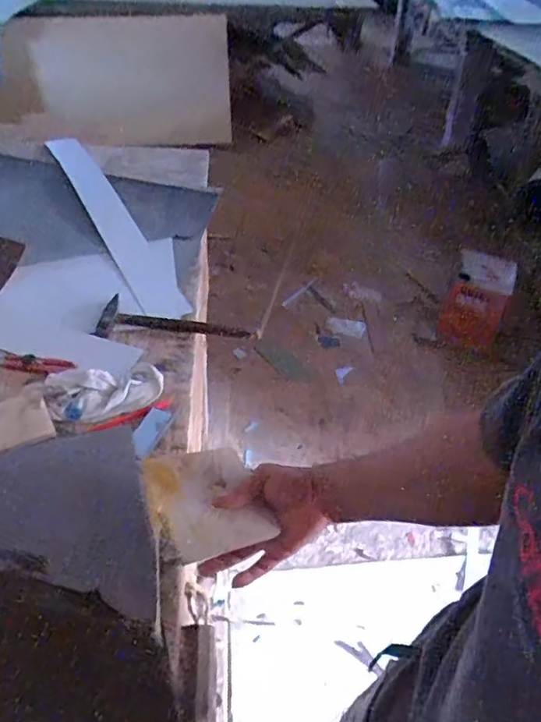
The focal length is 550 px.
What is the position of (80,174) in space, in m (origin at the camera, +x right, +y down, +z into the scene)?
(-0.419, -0.412, 1.215)

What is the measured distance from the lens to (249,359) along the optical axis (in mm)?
1934

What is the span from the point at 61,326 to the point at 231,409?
1082 mm

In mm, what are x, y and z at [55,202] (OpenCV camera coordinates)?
(-490, -362, 1254)

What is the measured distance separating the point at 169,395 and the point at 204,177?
2.089 ft

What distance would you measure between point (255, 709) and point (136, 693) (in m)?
0.756

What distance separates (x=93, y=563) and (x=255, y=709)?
2.558 feet

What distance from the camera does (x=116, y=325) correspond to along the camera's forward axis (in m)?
0.951

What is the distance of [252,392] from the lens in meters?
1.969

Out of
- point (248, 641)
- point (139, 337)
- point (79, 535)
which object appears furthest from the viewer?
point (248, 641)

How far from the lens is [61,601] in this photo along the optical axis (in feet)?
2.109

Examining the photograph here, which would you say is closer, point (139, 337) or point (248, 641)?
point (139, 337)

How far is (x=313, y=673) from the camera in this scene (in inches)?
50.65

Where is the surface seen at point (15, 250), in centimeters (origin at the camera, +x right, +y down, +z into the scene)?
(-48.9, -21.2, 105.7)

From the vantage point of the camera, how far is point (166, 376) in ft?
2.879

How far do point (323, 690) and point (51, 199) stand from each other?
1283mm

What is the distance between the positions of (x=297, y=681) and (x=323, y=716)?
0.089 m

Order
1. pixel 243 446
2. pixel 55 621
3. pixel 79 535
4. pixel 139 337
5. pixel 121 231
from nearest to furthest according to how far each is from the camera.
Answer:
pixel 55 621 → pixel 79 535 → pixel 139 337 → pixel 121 231 → pixel 243 446

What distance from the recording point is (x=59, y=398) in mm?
825

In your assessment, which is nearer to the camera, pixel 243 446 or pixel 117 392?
pixel 117 392

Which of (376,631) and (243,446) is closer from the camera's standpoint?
(376,631)

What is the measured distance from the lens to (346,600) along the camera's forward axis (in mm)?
1384

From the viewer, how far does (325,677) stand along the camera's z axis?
4.196 ft
